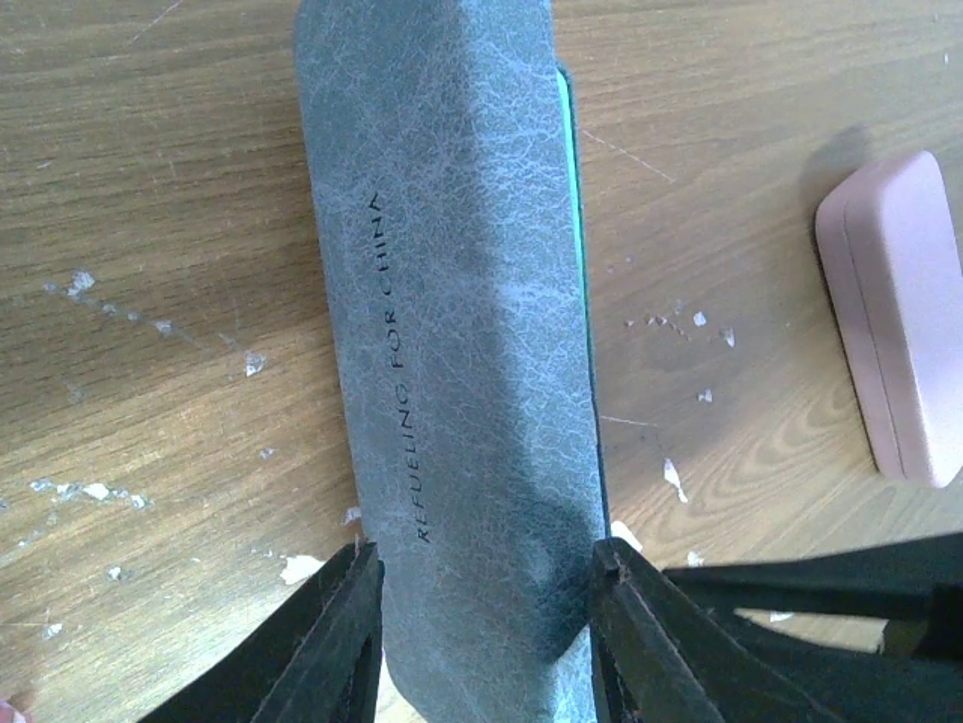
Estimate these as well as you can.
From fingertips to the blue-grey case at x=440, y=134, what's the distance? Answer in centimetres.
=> around 6.9cm
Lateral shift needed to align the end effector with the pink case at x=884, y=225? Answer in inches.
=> 6.8in right
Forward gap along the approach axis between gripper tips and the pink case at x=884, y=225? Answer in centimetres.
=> around 18.2cm
